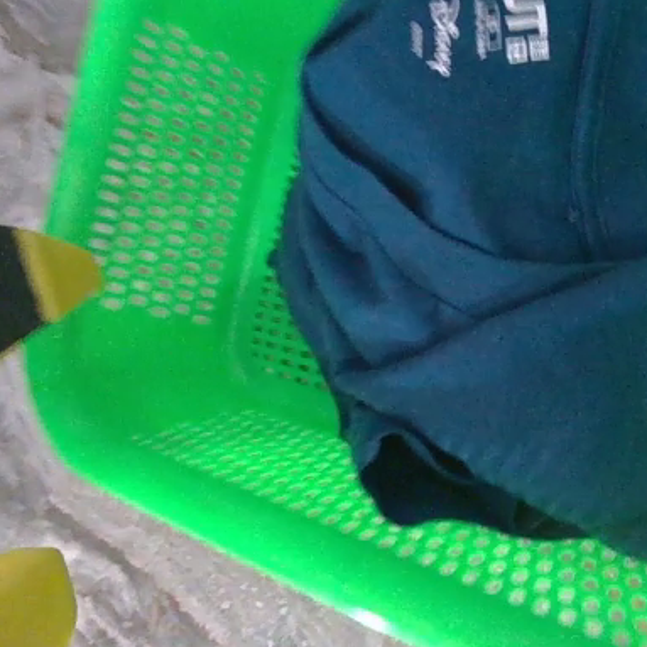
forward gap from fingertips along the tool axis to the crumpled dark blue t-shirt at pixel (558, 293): 11.1 centimetres
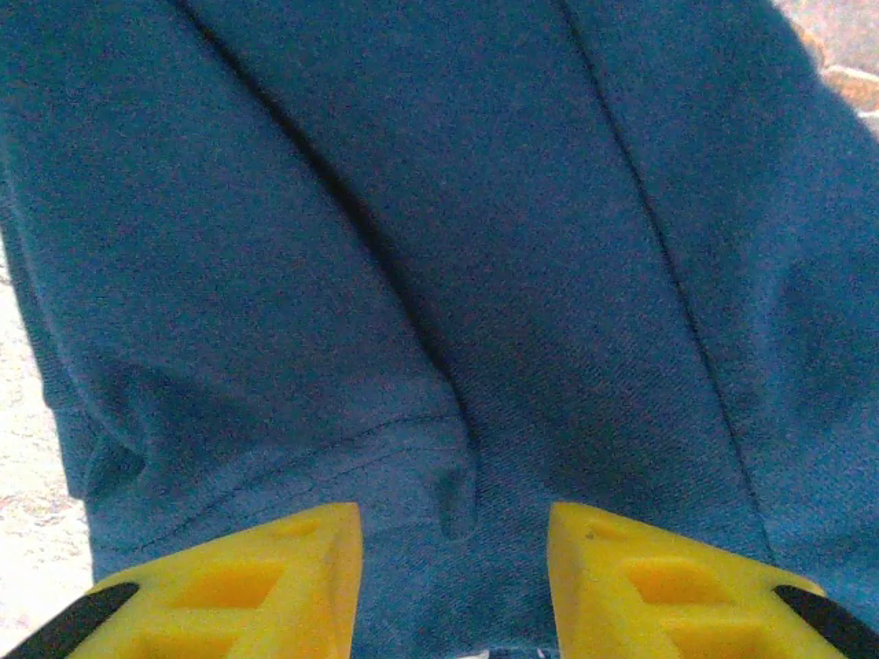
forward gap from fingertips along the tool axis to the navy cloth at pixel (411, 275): 1.6 centimetres
